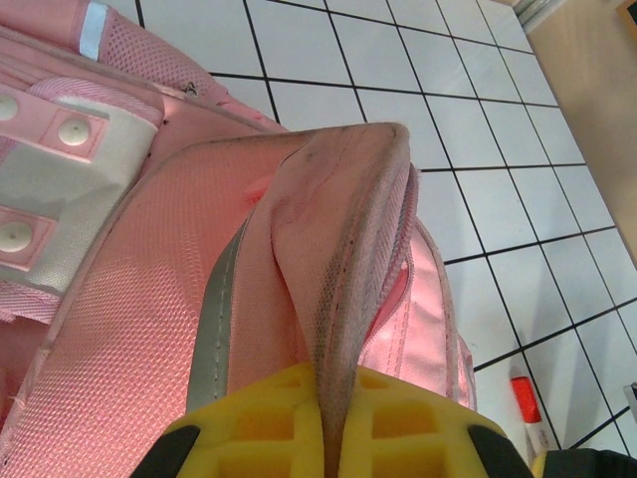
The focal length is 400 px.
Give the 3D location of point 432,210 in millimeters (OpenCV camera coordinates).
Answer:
(118, -31, 401)

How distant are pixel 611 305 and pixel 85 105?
0.588 metres

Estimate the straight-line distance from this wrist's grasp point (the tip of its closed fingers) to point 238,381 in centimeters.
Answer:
2.8

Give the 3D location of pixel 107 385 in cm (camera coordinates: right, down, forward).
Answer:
(-8.5, 5.9, 15.8)

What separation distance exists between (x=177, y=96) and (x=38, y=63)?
0.225 feet

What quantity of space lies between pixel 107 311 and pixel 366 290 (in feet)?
0.456

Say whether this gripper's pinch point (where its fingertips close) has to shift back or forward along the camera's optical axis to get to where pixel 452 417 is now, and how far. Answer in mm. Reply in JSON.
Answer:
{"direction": "back", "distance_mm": 27}

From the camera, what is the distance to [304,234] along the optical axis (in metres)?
0.108

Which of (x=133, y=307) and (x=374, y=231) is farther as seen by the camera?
(x=133, y=307)

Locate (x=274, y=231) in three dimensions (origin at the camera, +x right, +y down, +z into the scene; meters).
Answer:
(-0.014, -0.003, 0.126)

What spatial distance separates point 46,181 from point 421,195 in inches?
12.56

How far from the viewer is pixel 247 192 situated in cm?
19.4

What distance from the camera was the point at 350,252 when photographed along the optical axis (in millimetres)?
83

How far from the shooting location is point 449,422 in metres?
0.065

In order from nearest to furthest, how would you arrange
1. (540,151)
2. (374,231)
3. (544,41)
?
(374,231)
(540,151)
(544,41)

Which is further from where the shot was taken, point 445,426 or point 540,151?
point 540,151

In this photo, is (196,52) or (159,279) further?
(196,52)

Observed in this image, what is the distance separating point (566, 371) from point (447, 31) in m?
0.450

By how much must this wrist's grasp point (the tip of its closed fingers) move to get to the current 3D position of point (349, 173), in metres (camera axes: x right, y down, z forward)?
(0.008, -0.053, 0.014)

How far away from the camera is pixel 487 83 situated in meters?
0.534

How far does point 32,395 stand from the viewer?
16.5 cm

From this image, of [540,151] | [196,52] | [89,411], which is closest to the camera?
[89,411]

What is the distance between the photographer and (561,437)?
37.5 cm

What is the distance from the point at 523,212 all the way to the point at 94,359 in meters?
0.466

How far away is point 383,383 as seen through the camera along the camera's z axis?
0.261 ft

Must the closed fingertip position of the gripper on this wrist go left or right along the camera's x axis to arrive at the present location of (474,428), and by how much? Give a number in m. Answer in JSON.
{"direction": "right", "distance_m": 0.024}

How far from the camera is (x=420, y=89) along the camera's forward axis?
0.464 meters
